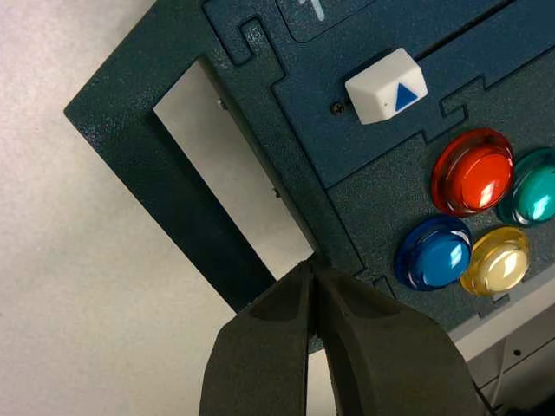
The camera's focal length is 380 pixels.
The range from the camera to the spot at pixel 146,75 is 9.6 cm.
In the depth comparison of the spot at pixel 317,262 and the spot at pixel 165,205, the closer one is the spot at pixel 165,205.
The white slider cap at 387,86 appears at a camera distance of 10.0 cm.
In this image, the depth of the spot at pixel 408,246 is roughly 13.4 cm.
